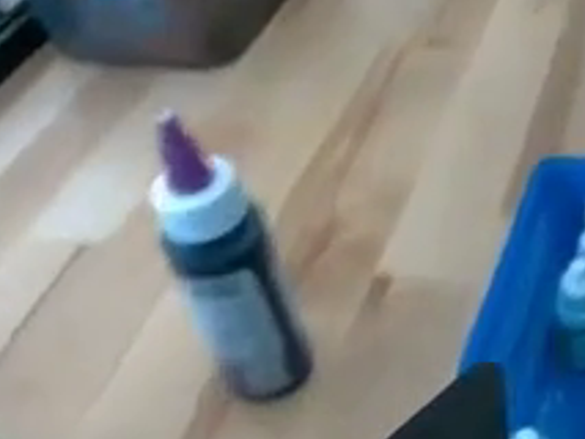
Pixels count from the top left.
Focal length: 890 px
* **more remote of the point at column 460, row 410 and the point at column 204, row 58:** the point at column 204, row 58
* **additional distance the point at column 556, row 31 beyond the point at column 460, row 341:** 14.4 cm
* **the point at column 473, row 64 camera range:** 48.1 cm
* **the point at column 377, row 94 depth from viewpoint:** 48.1 cm
* **point-to-point distance the point at column 473, row 64–the point at column 460, row 410:** 41.4 cm
* **the point at column 399, row 297 depth from viewpoint:** 36.9 cm
